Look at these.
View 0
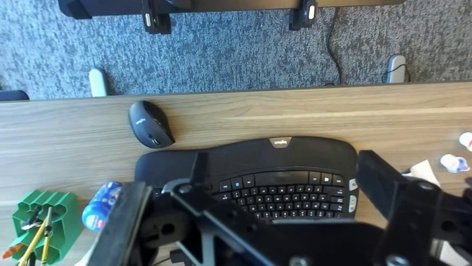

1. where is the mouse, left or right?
left
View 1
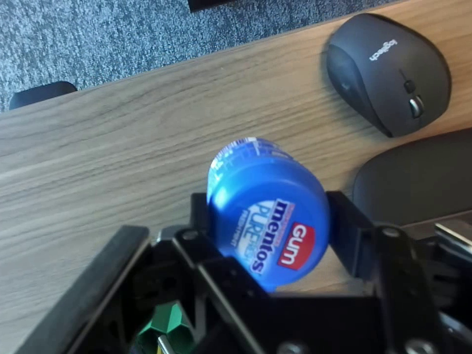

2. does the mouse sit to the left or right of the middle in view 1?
right
